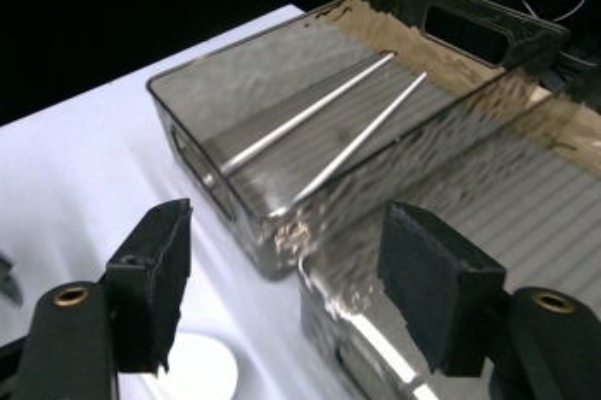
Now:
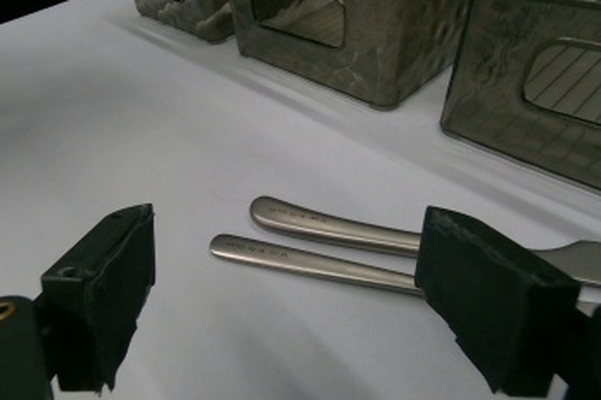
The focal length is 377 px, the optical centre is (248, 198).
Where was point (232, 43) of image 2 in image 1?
[292, 291]
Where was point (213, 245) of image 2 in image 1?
out of view
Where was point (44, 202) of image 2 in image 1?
out of view
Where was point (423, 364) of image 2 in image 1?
out of view
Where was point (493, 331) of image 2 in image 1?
on the gripper
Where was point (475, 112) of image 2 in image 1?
out of view
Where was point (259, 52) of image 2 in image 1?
[332, 363]
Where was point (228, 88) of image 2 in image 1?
out of view
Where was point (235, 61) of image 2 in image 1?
[295, 345]
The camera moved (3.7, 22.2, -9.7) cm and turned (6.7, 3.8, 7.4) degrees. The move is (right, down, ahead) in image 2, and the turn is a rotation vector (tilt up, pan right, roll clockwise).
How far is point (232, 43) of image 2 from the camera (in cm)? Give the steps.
Match in image 1: (292, 291)
Lens distortion: small
Without the rotation = (292, 291) rotated by (-6.7, -3.8, -7.4) degrees = (283, 333)
Disparity in y = 333 − 43 = 290 px
Pixels from centre = 333 − 198 = 135 px
Depth = (focal length × move down − pixels from centre × move ahead) ÷ disparity = (377 × 22.2 − 135 × (-9.7)) ÷ 290 = (8369.4 − (-1309.5)) ÷ 290 = 9678.9 ÷ 290 = 33.4 cm
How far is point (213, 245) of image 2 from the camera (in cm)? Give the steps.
Match in image 1: out of view, so can't triangulate
Estimated depth ≈ 17.9 cm
